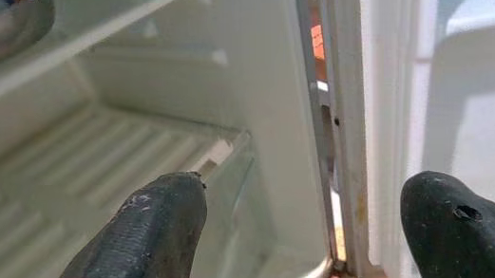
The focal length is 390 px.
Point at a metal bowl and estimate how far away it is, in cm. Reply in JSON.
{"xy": [9, 29], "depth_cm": 26.1}
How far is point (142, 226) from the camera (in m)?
0.068
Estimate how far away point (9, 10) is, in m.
0.255
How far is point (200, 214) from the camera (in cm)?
9.9
